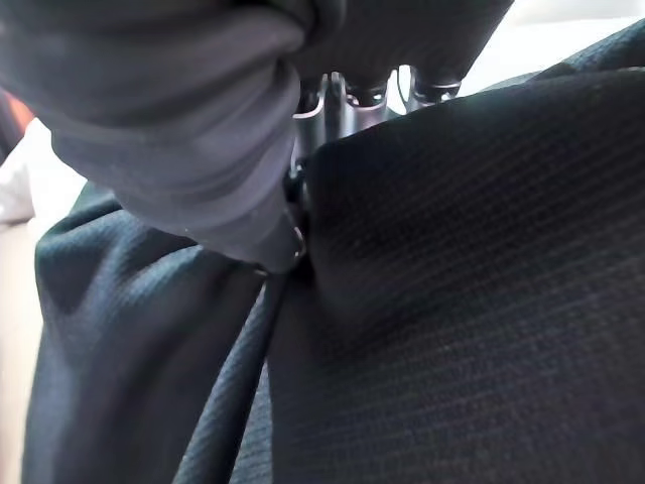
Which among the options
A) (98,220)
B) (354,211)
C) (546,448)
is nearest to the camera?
(546,448)

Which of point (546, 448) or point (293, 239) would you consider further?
point (293, 239)

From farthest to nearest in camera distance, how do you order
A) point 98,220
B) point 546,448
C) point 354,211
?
point 98,220, point 354,211, point 546,448

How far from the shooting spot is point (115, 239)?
98 millimetres

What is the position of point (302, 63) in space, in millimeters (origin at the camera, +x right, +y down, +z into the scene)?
(-1, -46, 75)

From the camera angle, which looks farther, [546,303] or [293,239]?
[293,239]

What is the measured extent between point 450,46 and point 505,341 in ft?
0.231

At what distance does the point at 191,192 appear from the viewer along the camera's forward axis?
5.6 centimetres

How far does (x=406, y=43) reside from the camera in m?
0.077

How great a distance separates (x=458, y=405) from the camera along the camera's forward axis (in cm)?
6.2

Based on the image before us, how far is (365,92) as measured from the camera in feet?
0.307

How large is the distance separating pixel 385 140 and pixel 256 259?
44mm

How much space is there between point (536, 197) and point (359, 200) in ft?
0.115

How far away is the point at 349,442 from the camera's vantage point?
0.225ft

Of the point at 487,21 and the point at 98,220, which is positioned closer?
the point at 487,21

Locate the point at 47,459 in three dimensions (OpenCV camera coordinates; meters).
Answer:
(-0.088, 0.068, 0.104)

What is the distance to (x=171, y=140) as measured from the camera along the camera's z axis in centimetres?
4.7

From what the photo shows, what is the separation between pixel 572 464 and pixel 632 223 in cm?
4.1

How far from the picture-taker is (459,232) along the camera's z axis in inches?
2.63

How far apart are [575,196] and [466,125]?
0.081 feet

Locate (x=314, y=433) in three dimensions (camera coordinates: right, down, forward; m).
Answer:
(0.001, 0.040, 0.072)

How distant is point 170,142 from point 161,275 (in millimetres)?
55

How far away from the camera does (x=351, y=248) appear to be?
76mm
